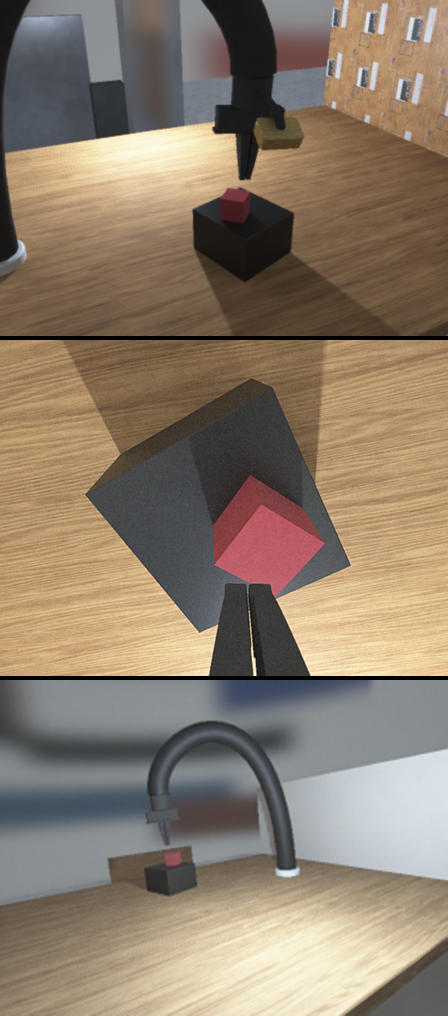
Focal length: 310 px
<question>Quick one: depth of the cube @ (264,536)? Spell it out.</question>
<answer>fifteen centimetres</answer>
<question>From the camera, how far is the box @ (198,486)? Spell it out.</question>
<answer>eighteen centimetres</answer>
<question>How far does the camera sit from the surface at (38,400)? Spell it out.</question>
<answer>twenty-four centimetres</answer>
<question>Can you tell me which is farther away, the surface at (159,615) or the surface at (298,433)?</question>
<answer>the surface at (159,615)</answer>
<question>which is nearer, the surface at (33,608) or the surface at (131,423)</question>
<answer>the surface at (131,423)</answer>
